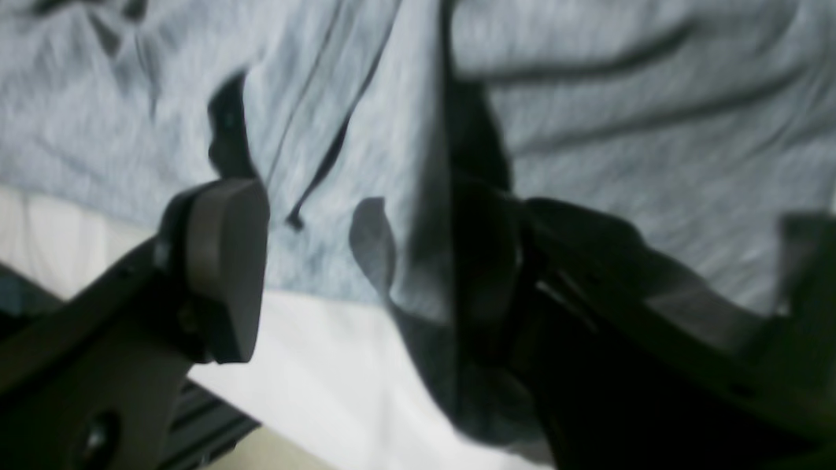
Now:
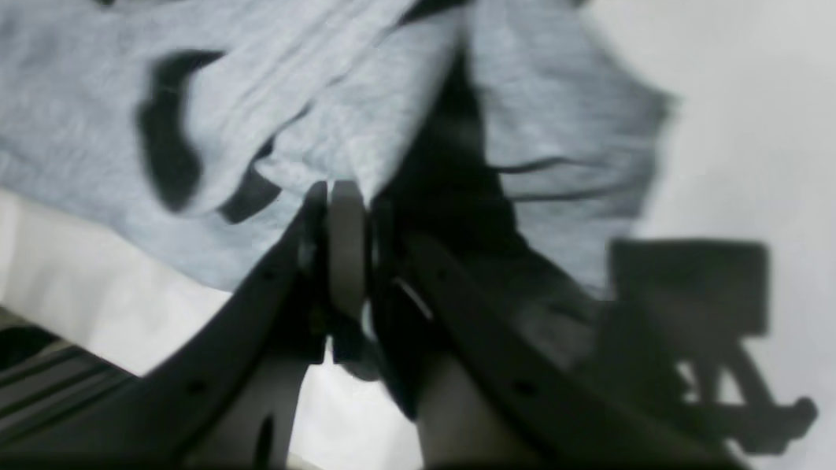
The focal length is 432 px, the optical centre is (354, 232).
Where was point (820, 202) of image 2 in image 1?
out of view
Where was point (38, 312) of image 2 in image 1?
hidden
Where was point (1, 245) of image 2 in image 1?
[97, 265]
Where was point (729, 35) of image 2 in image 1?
out of view
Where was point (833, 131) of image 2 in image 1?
out of view
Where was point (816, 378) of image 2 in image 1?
out of view
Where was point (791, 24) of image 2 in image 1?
out of view
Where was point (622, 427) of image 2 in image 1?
on the gripper
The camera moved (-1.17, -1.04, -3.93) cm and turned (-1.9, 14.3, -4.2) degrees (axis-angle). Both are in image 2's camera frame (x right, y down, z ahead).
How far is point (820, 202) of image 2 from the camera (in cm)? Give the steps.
Match in image 1: out of view, so can't triangulate
Depth ≈ 14.6 cm
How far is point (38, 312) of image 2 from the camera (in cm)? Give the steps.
Match in image 1: hidden, so can't triangulate
Depth ≈ 28.0 cm
